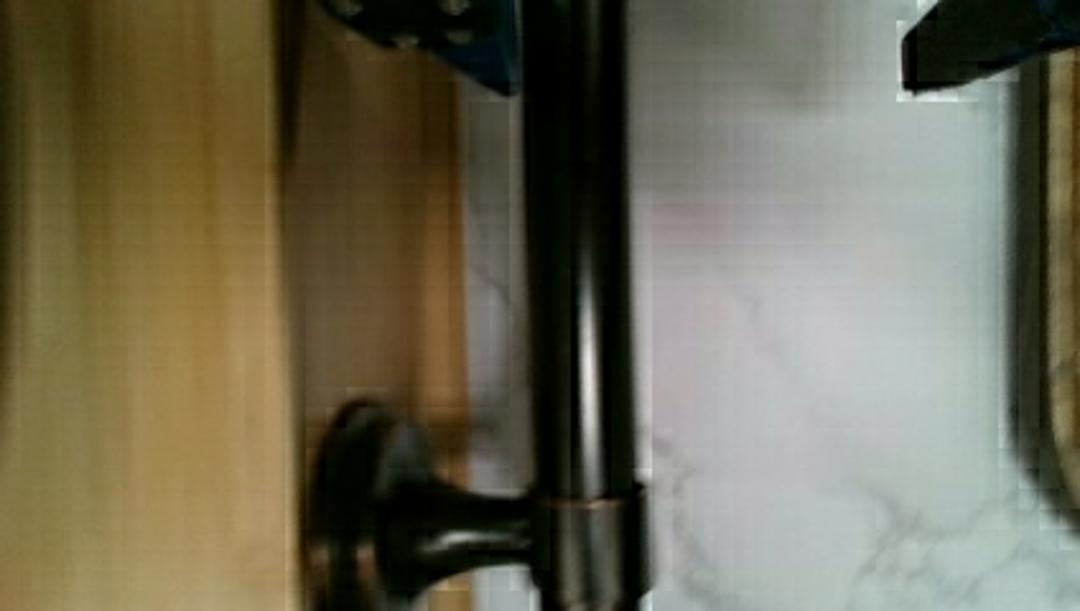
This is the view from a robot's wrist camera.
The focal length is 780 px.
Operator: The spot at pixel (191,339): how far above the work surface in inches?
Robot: 5.2
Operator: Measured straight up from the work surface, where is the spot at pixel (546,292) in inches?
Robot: 3.5
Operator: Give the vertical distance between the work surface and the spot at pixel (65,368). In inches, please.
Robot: 5.2
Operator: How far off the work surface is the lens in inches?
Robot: 9.3
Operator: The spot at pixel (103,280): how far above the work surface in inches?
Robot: 5.2
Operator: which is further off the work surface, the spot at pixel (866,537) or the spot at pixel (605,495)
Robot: spot at pixel (605,495)
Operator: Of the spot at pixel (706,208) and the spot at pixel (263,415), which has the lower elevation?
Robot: spot at pixel (706,208)
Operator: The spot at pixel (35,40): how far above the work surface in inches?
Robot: 5.2
